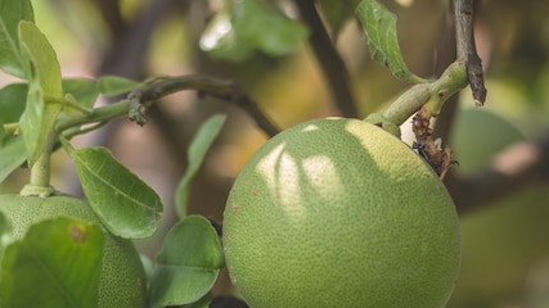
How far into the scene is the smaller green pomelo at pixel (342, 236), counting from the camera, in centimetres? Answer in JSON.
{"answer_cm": 75.2}
